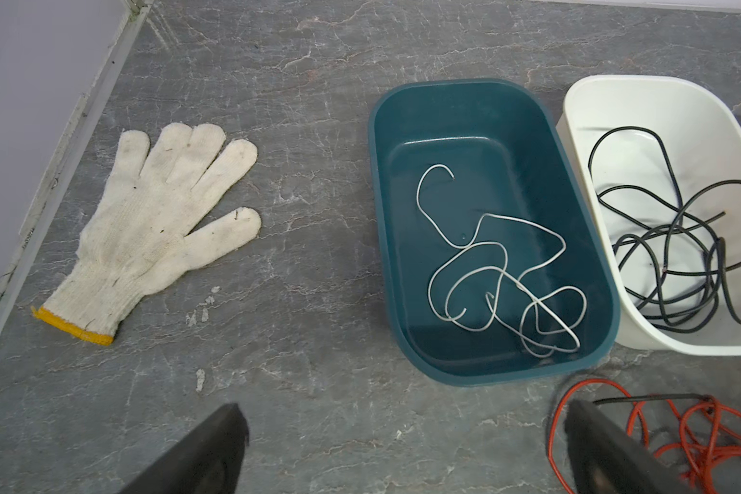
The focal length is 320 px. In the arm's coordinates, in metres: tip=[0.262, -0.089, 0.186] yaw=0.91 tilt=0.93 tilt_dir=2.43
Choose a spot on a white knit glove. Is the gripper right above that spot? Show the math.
White knit glove: pixel (157, 225)
Where the gripper would land: (380, 417)
Gap right in the picture ≈ -0.206 m
Gap up in the picture ≈ 0.146 m
Picture right, in the arm's axes = (cos(yaw), sin(yaw)) = (cos(0.91), sin(0.91)) = (0.614, 0.790)
Picture up, in the arm's axes = (-sin(yaw), cos(yaw)) = (-0.790, 0.614)
Move = gap right * picture right + gap up * picture up = -0.206 * (0.614, 0.790) + 0.146 * (-0.790, 0.614) = (-0.242, -0.073) m
Target = tip + move = (0.262, -0.089) + (-0.242, -0.073) = (0.020, -0.162) m
Distance to move = sqrt((-0.242)^2 + (-0.073)^2) = 0.253 m
Lined up (within 0.02 m)? 0.253 >= 0.02, so no
